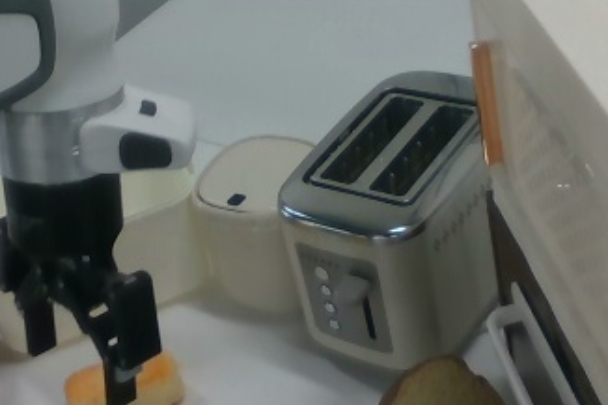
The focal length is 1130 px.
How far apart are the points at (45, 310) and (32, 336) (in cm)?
2.0
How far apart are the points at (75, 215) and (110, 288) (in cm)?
5.0
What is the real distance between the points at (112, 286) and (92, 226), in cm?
3.9
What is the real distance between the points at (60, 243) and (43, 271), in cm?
5.3
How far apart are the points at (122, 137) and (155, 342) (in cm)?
14.0
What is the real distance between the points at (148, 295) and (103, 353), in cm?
5.4
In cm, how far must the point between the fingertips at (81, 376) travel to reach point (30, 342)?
4.6
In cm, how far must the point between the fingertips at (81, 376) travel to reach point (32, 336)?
4.7
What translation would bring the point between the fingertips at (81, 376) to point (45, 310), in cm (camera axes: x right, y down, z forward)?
-2.8, -4.3, 1.8
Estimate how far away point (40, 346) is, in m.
0.811
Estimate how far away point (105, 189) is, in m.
0.705
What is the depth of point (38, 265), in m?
0.745
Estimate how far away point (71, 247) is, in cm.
70.4
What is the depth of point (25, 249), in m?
0.711
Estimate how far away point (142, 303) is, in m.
0.709
